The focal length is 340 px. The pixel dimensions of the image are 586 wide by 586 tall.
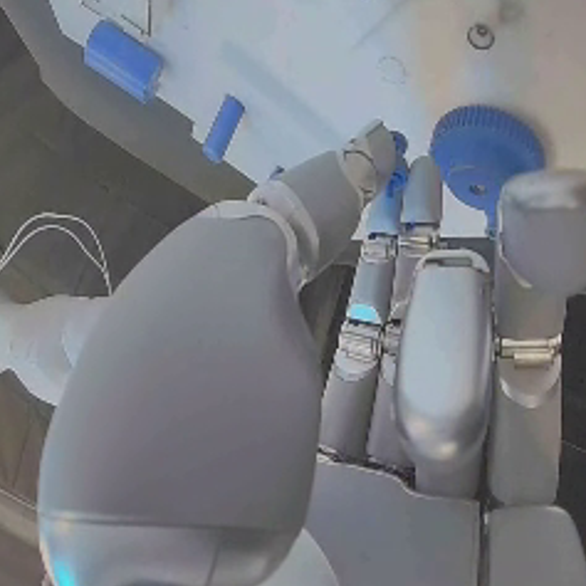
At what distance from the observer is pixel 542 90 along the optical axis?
0.319 ft

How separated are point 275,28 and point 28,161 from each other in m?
1.313

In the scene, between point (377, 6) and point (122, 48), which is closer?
point (377, 6)

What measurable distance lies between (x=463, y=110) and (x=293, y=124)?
123mm

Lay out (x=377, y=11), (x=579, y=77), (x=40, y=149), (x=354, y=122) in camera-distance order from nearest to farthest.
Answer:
(x=579, y=77) → (x=377, y=11) → (x=354, y=122) → (x=40, y=149)

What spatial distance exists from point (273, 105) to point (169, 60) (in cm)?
9.9

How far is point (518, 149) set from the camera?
11.5 cm

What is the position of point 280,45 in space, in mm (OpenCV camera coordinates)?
(-7, -104, 158)

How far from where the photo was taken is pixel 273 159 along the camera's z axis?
27.5 centimetres

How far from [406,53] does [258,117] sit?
0.137 m

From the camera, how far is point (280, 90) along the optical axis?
193mm

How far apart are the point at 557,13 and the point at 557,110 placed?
38mm

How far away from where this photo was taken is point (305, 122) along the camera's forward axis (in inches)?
8.16

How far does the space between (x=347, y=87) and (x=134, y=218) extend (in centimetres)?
118.5

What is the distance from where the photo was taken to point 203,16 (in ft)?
0.544

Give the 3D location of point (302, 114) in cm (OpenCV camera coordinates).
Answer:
(0.6, -9.1, 20.2)

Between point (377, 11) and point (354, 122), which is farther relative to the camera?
point (354, 122)

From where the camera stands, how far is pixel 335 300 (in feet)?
4.183

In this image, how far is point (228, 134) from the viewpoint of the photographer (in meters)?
0.224

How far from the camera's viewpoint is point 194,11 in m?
0.166

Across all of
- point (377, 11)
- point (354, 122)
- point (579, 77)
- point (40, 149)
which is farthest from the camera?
point (40, 149)

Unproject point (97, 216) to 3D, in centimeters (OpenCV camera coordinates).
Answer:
(-71.6, -21.6, 110.0)

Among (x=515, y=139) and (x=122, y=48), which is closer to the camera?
(x=515, y=139)
